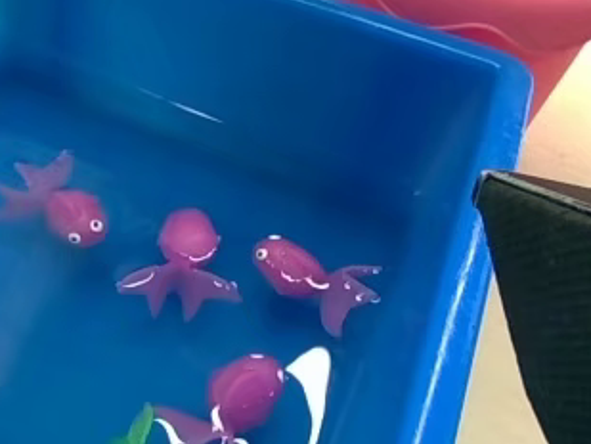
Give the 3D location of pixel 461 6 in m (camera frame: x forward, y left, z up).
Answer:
(0.248, -0.052, 0.068)

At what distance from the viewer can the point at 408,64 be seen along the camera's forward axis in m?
0.24

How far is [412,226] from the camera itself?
25.3 centimetres

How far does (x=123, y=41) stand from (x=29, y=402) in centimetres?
12.6

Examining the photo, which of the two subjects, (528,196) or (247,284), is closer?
(528,196)

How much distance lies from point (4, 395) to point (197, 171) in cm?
10.5

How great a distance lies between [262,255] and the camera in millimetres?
234

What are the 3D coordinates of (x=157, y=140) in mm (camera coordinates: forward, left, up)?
(264, 49, 29)

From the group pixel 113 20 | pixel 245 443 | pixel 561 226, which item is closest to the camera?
pixel 561 226

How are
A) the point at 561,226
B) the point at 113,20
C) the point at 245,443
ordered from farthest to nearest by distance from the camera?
the point at 113,20, the point at 245,443, the point at 561,226

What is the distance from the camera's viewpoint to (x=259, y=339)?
0.723ft

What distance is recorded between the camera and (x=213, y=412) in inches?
7.86

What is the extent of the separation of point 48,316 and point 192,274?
0.04 metres

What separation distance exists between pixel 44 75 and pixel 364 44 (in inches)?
4.52

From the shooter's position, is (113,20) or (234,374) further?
(113,20)

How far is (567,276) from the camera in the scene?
0.275 feet

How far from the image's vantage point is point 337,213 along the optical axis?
0.26m

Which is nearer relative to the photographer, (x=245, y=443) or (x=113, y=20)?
(x=245, y=443)

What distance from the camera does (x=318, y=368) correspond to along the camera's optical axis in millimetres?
216

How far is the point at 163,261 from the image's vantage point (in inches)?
9.14

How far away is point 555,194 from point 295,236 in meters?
0.17

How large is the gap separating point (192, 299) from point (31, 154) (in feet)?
0.28

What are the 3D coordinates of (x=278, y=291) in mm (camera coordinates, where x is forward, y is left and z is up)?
(232, 6, -21)
